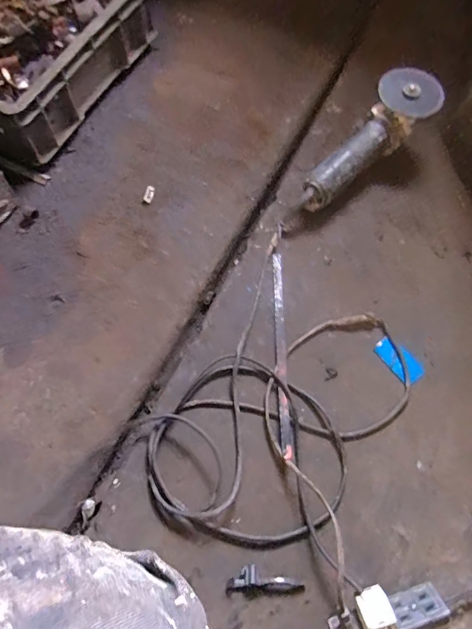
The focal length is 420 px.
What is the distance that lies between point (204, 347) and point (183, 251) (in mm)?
158

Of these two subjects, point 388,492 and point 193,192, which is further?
point 193,192

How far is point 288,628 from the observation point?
479mm

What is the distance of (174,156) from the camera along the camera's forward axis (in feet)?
2.372

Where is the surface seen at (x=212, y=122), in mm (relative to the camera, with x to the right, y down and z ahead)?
(-41, -338, 748)

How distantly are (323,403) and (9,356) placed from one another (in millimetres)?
438

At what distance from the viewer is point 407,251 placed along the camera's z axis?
66.7 centimetres

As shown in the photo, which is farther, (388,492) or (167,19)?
(167,19)

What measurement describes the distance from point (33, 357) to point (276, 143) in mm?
520

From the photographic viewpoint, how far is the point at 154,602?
0.644 ft

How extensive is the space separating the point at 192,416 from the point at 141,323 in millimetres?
152

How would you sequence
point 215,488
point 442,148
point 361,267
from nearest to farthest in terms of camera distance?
point 215,488
point 361,267
point 442,148

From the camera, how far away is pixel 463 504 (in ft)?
1.753

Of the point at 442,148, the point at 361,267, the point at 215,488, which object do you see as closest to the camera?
the point at 215,488

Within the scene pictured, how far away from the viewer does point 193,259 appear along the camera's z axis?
0.649m

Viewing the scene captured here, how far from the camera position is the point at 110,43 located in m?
0.697

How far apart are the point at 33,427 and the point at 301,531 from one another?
0.364m

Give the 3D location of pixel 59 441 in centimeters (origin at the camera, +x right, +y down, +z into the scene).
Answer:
(-22.8, 16.4, 54.6)

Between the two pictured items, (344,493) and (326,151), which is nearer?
(344,493)

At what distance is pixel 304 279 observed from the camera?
647 millimetres

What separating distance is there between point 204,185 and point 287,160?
153mm

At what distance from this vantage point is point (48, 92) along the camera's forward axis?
62.3 cm

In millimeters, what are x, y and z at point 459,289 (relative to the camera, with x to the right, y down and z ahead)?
(341, -38, 648)
